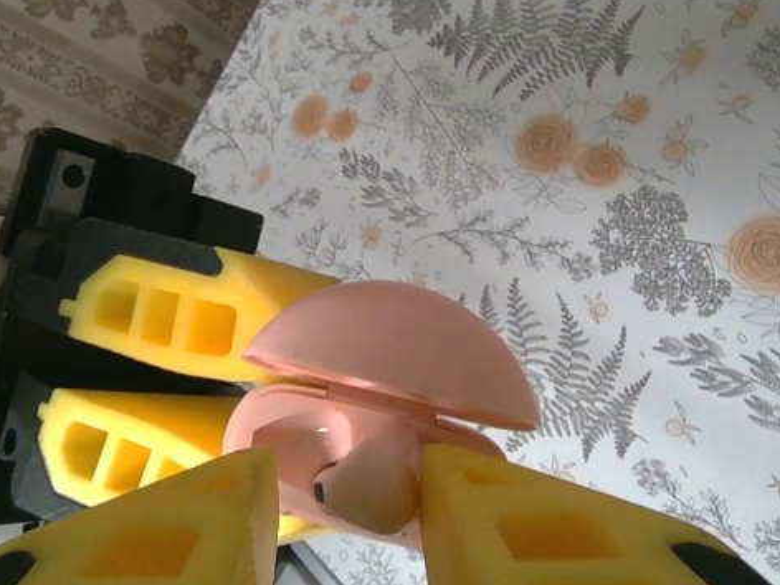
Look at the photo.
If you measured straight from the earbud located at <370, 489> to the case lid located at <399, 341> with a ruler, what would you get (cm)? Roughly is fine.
roughly 2 cm
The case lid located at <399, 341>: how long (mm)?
I make the case lid located at <399, 341> about 38 mm.
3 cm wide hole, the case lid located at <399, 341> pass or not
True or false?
true
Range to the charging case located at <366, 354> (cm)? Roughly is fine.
9 cm.
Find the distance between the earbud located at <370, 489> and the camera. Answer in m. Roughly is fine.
The camera is 0.09 m from the earbud located at <370, 489>.
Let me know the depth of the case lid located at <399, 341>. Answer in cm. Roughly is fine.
9 cm.
